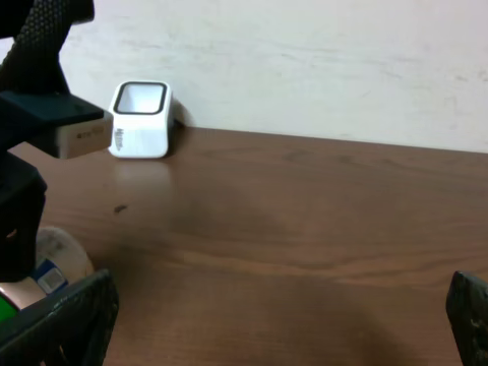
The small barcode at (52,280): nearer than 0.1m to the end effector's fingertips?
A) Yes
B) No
B
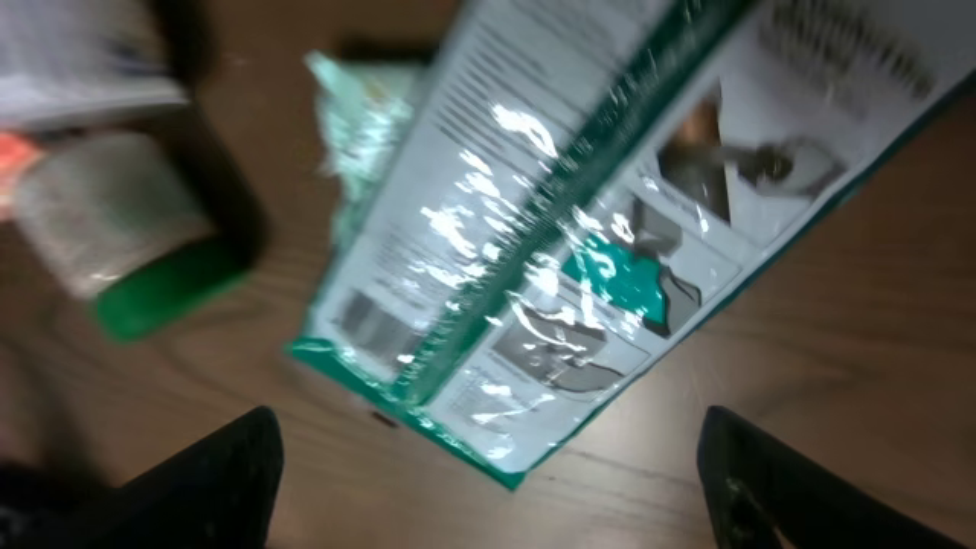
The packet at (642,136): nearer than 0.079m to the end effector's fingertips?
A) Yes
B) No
B
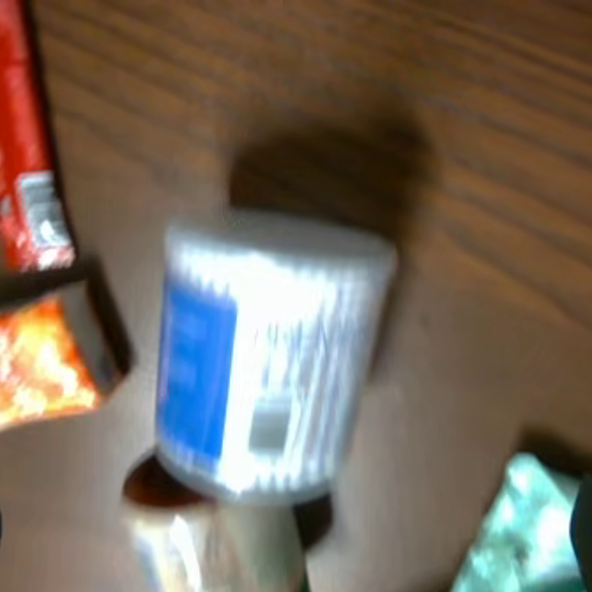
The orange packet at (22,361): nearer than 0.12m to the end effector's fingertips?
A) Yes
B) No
B
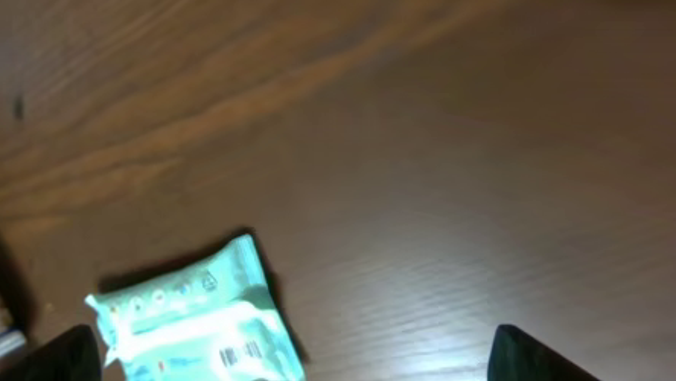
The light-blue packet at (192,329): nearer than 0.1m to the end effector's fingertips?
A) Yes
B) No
B
